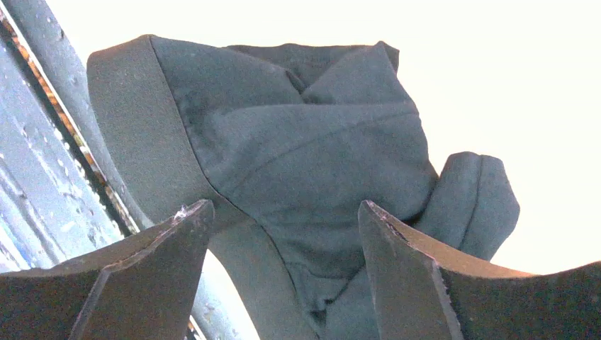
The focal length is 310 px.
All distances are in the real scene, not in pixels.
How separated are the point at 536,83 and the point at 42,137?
31.4 cm

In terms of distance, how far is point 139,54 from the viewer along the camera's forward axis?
0.139 m

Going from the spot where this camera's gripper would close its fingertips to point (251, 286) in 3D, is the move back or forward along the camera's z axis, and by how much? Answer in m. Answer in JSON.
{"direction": "forward", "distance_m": 0.036}

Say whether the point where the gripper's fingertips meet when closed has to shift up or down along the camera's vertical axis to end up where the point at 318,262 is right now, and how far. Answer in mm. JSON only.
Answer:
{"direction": "down", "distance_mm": 30}

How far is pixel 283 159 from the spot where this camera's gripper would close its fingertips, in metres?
0.024

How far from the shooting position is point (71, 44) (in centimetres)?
18.2

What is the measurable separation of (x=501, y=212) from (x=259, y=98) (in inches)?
5.00

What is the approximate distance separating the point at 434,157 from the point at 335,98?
3.40 inches

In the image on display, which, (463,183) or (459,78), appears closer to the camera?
(463,183)

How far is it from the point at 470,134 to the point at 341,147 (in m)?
0.105

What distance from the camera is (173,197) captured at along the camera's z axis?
0.472 ft

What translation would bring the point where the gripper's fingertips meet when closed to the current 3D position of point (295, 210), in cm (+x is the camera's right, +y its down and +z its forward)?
(0.5, 0.1, 0.2)

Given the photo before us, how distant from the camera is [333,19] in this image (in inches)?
7.22

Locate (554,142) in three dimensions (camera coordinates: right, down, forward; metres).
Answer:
(0.170, -0.017, 0.200)

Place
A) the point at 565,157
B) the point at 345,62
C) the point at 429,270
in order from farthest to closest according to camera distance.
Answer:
the point at 565,157 → the point at 345,62 → the point at 429,270

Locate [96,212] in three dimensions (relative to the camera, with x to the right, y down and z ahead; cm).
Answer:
(-13.1, 2.8, 19.6)

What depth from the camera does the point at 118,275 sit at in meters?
0.069

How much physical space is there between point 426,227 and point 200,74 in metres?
0.129

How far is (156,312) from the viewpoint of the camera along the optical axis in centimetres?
8.8

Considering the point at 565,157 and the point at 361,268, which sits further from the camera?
the point at 565,157

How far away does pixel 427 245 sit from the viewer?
0.089m

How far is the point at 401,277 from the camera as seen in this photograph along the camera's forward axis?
0.087 meters

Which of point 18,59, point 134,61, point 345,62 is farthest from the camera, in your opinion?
point 18,59

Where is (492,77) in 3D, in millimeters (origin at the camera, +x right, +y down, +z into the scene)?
(124, -58, 192)

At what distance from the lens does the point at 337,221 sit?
0.510ft

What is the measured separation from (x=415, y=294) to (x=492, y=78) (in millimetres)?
173

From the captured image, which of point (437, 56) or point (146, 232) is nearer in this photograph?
point (146, 232)
